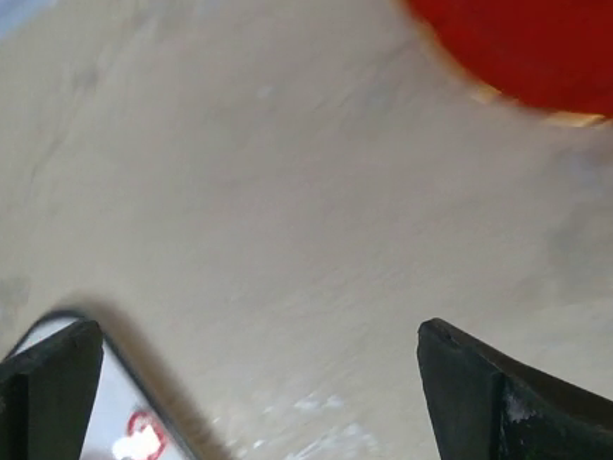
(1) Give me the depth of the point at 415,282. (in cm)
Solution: 29.6 centimeters
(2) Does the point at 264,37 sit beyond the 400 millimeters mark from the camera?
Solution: No
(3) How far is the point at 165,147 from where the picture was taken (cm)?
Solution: 35.3 centimeters
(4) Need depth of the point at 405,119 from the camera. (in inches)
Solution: 12.1 inches
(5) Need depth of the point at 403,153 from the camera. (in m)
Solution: 0.305 meters
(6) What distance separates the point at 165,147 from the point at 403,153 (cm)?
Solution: 15.0 centimeters
